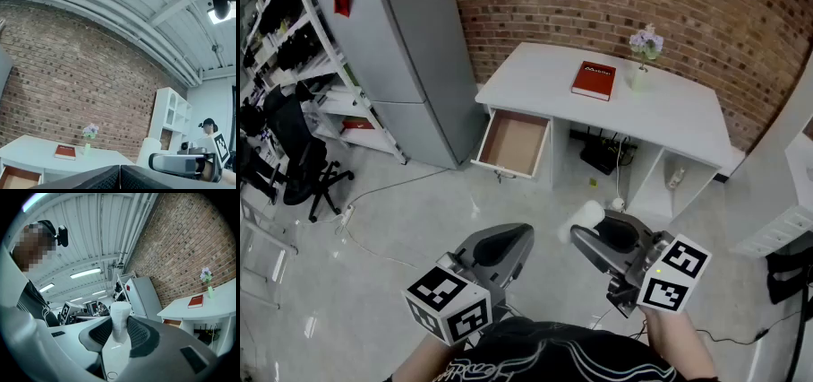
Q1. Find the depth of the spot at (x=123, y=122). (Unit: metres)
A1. 1.58

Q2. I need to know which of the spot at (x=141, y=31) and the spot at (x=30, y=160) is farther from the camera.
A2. spot at (x=141, y=31)

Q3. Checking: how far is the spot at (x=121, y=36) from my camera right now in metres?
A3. 1.84

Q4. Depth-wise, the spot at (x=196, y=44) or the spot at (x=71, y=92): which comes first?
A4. spot at (x=71, y=92)

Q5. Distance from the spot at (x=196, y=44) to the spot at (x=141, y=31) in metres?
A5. 1.34

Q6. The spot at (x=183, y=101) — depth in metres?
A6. 1.98

